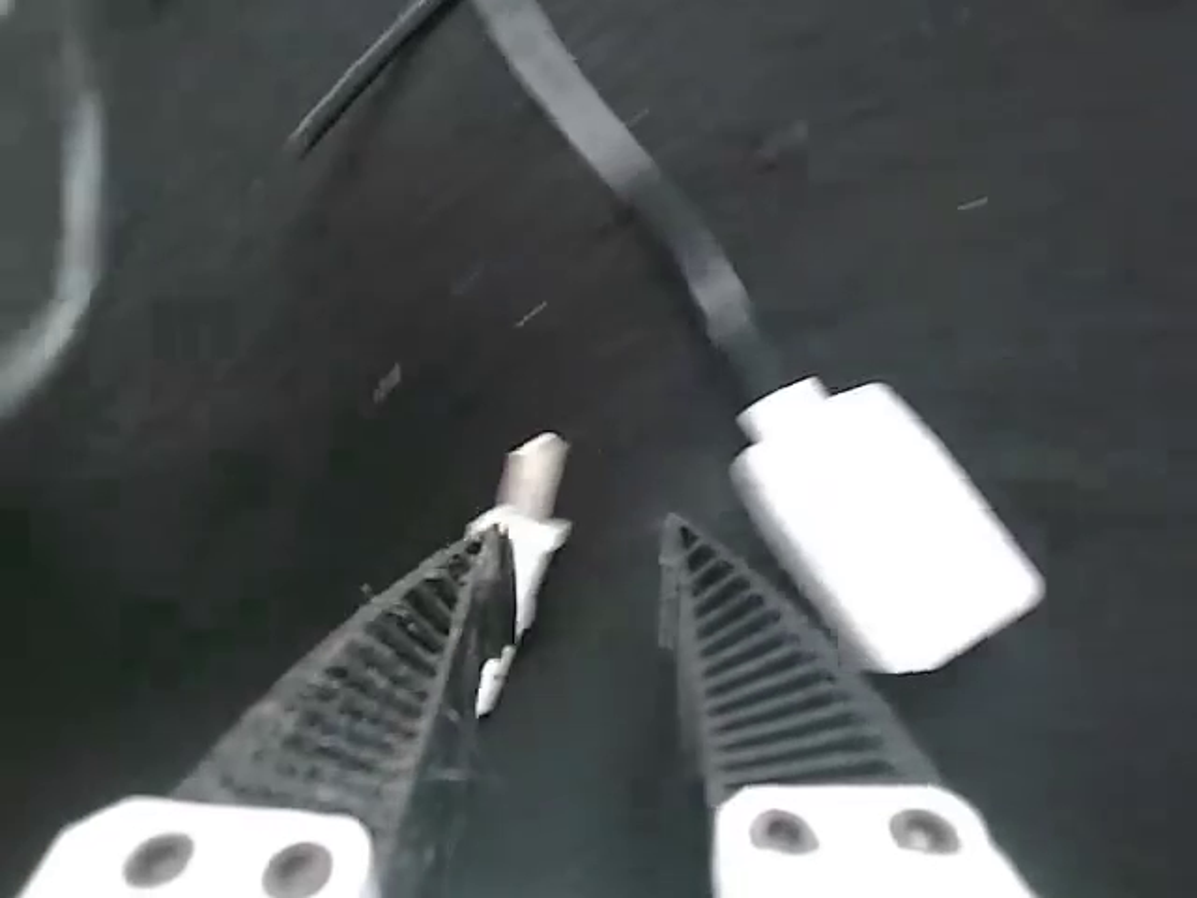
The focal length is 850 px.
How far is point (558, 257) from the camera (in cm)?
18.5
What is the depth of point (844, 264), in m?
0.185
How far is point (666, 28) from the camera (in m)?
0.200
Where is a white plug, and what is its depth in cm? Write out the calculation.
Position in the image: (863, 504)
Endpoints: (778, 391), (970, 647)
Apparent size = √((970 − 778)² + (647 − 391)²) = 320 px
Actual size ≈ 5.7 cm
Distance = focal length × actual size ÷ apparent size = 850 × 5.7 ÷ 320 = 15.1 cm
